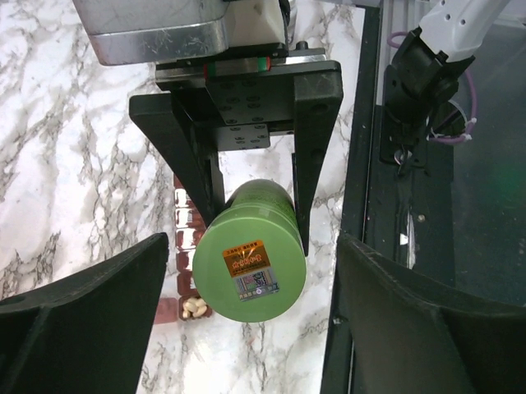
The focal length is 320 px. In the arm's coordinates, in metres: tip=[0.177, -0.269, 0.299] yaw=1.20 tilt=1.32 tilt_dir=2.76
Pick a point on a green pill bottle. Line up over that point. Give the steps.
Green pill bottle: at (249, 258)
Going straight down, the gripper lands at: (251, 241)
Offset right in the picture ~ 0.000 m
Offset up in the picture ~ -0.011 m
Picture right, in the arm's axes = (cos(yaw), sin(yaw)) = (cos(1.20), sin(1.20)) = (0.362, 0.932)
Picture up, in the arm's axes = (-sin(yaw), cos(yaw)) = (-0.932, 0.362)
Move = offset right * picture right + offset up * picture up = 0.000 * (0.362, 0.932) + (-0.011) * (-0.932, 0.362) = (0.010, -0.004) m
New position = tip + move = (0.177, -0.269) + (0.010, -0.004) = (0.187, -0.273) m
Length of the move = sqrt(0.010**2 + (-0.004)**2) = 0.011 m
Lined up to begin with (within 0.02 m)? 0.011 < 0.02, so yes
